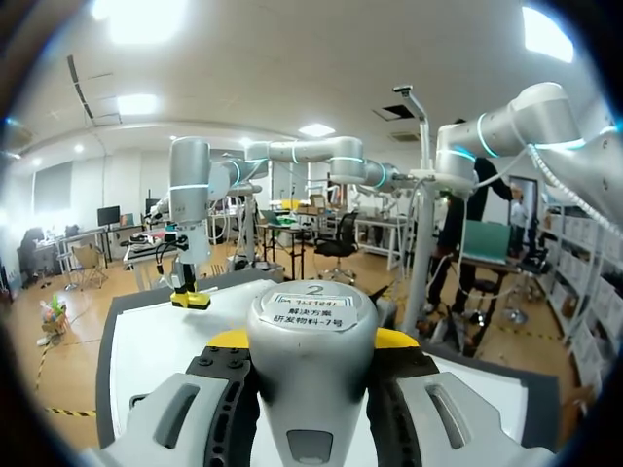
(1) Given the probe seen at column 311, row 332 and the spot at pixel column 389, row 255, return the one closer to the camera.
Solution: probe seen at column 311, row 332
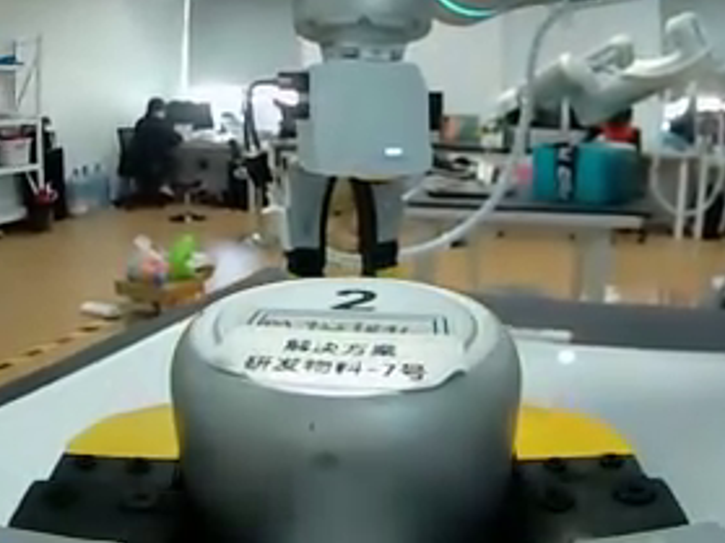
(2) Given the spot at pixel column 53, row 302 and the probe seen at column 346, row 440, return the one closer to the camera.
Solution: probe seen at column 346, row 440
